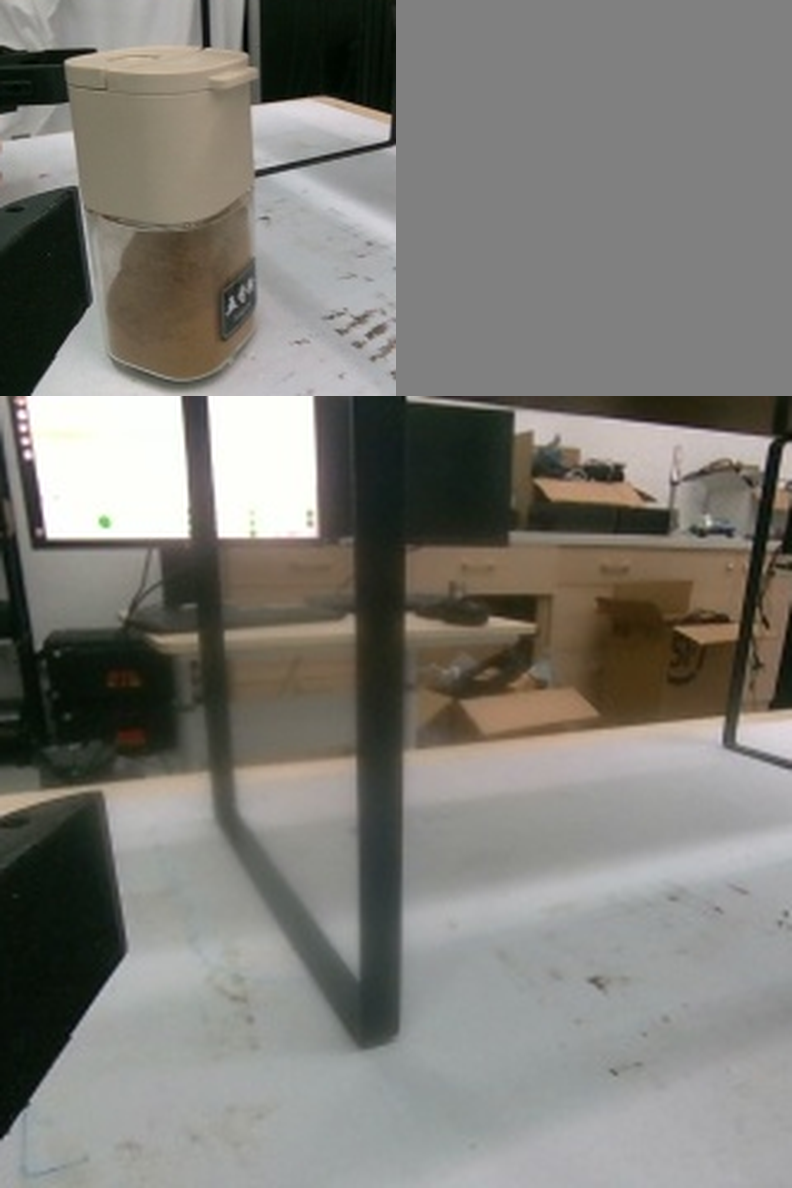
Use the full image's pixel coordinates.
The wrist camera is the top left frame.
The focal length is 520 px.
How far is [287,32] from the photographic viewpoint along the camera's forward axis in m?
1.991

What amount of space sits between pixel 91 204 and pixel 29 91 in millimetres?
159

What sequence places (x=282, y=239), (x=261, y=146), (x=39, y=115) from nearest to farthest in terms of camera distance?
(x=282, y=239)
(x=261, y=146)
(x=39, y=115)

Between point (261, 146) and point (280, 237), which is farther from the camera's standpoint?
point (261, 146)

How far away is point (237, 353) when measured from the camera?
23.1 centimetres

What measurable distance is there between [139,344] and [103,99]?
0.321 ft

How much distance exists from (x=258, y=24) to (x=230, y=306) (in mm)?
1887

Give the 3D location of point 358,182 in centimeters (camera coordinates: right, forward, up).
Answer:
(13.0, 40.5, 1.2)

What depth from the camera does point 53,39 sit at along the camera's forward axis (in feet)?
5.541

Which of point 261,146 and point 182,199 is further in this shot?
point 261,146

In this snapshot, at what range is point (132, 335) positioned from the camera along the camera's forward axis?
0.701 feet

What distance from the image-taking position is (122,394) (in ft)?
0.717

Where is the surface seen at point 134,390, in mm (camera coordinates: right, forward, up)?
(-24, 220, -77)

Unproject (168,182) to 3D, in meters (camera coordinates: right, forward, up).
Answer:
(-0.009, 0.179, 0.005)

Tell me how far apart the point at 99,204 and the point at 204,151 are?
1.75 inches

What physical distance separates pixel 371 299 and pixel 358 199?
0.432ft

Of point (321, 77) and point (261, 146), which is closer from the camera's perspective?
point (261, 146)

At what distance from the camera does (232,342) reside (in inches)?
8.50

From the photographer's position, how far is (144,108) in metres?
0.170

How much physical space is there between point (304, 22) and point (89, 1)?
812 millimetres

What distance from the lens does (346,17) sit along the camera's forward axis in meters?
2.051

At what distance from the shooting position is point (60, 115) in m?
1.754

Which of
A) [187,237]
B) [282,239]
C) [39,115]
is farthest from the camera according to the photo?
[39,115]
